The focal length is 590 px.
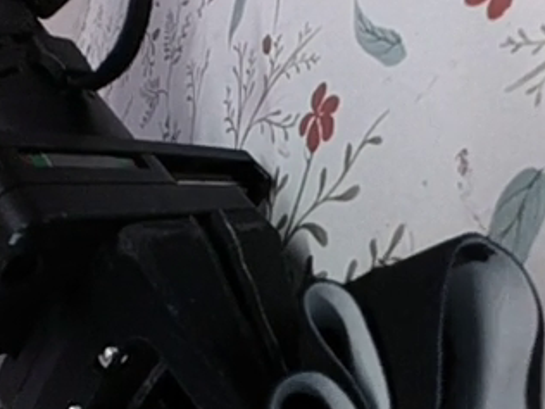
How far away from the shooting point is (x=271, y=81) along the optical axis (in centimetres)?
18.7

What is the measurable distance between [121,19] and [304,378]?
1.108 feet

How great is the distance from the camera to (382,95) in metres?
0.141

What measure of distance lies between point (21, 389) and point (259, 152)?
0.331 feet

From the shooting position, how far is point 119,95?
341 mm

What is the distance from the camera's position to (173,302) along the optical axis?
0.104 m

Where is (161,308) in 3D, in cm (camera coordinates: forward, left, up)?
(10.4, 2.0, -1.8)

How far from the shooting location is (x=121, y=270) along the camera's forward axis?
4.13 inches

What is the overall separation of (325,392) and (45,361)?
0.203 ft

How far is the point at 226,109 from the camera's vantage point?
21.2cm

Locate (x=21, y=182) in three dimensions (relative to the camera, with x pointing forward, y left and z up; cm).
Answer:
(9.3, 4.2, 0.5)

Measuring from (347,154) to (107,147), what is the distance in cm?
6.0

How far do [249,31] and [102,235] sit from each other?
0.128 meters

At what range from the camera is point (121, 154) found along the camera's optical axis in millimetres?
124

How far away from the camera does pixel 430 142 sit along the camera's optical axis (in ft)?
0.406

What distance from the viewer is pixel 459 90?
4.70 inches

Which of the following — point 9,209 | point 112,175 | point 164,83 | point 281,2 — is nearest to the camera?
point 9,209

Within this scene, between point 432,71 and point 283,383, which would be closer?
point 283,383

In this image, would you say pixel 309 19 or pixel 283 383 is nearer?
pixel 283 383

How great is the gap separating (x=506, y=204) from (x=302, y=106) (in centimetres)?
7.9

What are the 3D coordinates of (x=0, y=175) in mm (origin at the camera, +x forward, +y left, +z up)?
(92, 46, 6)

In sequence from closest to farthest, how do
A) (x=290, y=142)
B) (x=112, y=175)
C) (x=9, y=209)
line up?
(x=9, y=209)
(x=112, y=175)
(x=290, y=142)

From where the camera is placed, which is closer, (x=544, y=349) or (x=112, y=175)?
(x=544, y=349)
